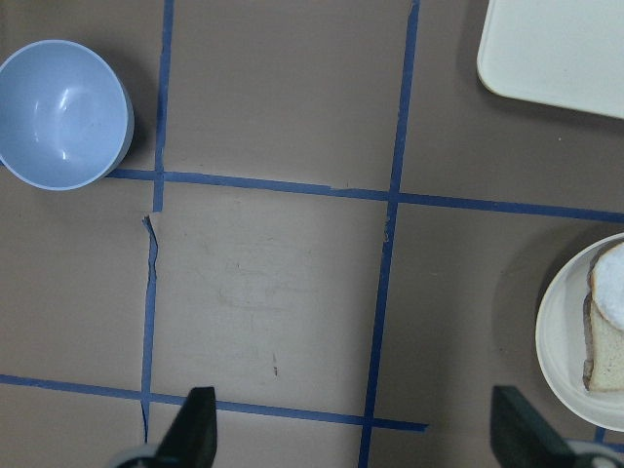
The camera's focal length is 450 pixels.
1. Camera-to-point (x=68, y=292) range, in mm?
483 millimeters.
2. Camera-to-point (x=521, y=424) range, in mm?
124 millimeters.
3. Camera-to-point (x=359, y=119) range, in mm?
452 millimeters.
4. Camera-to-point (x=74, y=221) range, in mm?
476 millimeters.
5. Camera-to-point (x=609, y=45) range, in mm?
430 millimeters.
